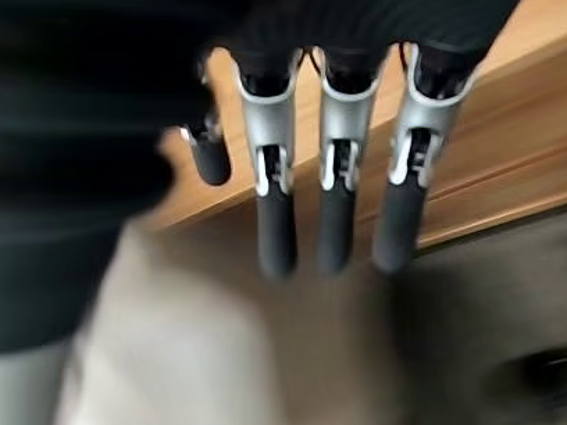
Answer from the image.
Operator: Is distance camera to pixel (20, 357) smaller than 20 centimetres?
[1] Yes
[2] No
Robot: [1] Yes
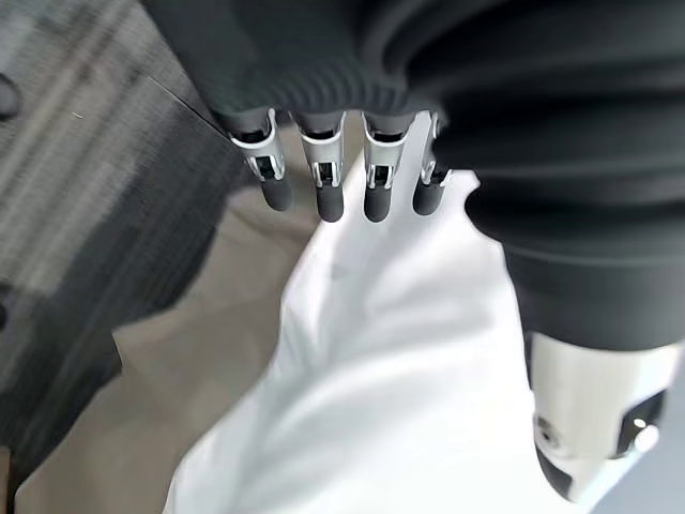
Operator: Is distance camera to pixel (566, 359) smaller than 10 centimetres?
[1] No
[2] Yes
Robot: [2] Yes
